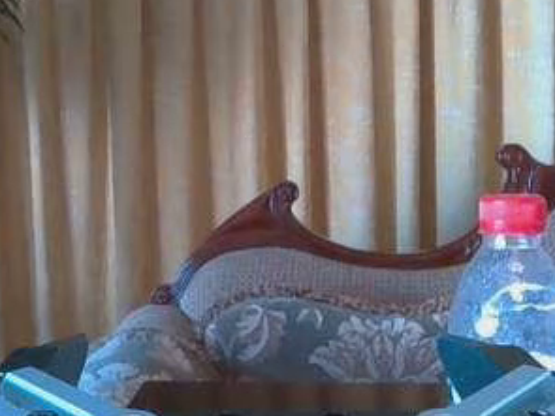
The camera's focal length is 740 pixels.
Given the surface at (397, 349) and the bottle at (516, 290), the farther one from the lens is the surface at (397, 349).
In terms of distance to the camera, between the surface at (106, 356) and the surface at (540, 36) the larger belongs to the surface at (540, 36).
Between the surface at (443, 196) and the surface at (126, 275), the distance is 3.5 feet.
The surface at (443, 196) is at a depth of 7.9 feet.
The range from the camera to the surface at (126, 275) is 8.2 feet.
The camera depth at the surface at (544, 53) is 7.5 feet.
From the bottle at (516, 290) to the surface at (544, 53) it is 6.9 feet.
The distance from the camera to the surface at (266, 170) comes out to 7.9 feet.
